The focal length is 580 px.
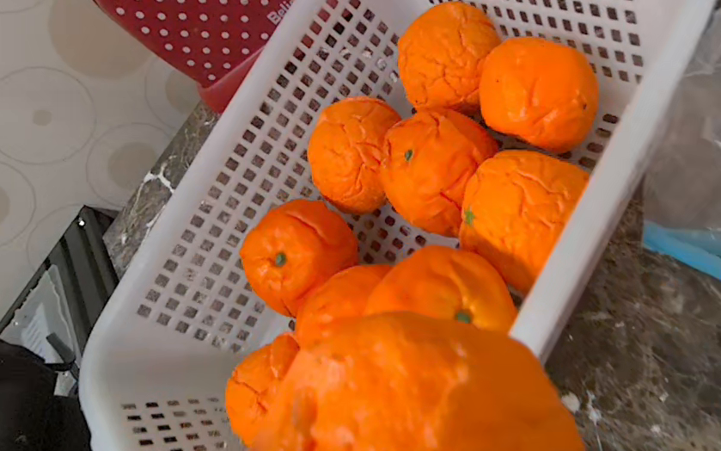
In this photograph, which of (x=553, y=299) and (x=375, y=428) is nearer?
(x=375, y=428)

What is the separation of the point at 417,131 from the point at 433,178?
2.9 centimetres

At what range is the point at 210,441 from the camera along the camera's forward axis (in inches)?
14.38

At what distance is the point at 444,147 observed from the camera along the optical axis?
31.2 centimetres

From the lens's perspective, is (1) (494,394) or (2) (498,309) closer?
(1) (494,394)

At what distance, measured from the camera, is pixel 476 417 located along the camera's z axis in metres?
0.078

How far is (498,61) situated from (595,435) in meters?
0.185

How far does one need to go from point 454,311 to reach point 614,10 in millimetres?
173

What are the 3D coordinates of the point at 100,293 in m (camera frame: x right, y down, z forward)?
(-0.260, 0.060, 0.619)

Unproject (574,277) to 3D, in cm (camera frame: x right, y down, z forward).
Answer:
(7.9, 1.7, 20.7)

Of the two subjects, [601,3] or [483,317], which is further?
[601,3]

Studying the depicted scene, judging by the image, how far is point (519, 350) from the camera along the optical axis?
0.087m

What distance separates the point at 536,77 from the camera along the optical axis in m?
0.295

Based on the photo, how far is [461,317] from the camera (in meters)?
0.240

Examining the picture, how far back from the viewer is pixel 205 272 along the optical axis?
1.346 feet

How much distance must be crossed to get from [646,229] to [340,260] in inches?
6.98

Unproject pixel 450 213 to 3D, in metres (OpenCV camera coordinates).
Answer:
(0.051, -0.007, 0.318)

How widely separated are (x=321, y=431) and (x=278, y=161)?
33.9cm

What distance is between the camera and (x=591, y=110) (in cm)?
29.9

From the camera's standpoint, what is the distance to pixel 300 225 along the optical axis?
0.358 m

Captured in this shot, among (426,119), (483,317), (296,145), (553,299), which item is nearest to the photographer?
(553,299)

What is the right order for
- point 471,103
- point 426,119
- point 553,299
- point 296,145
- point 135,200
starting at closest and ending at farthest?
point 553,299
point 426,119
point 471,103
point 296,145
point 135,200

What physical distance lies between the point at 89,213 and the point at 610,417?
0.617 metres
